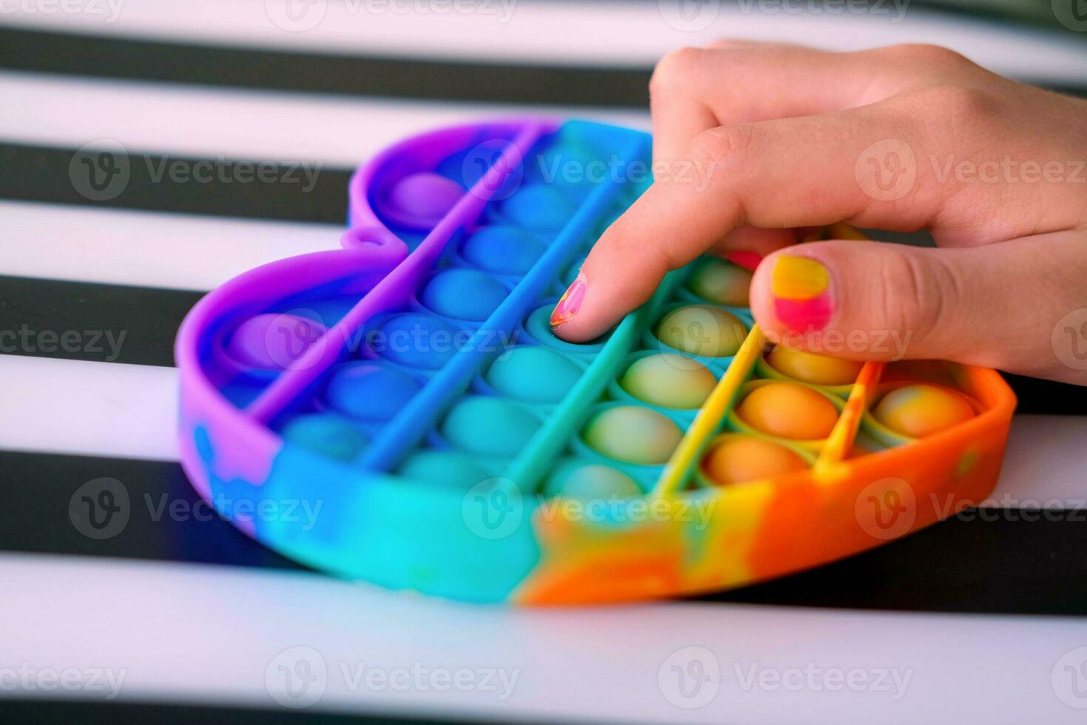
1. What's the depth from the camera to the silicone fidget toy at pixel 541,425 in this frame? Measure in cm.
23.7 cm
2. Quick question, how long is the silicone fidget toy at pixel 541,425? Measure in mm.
120 mm
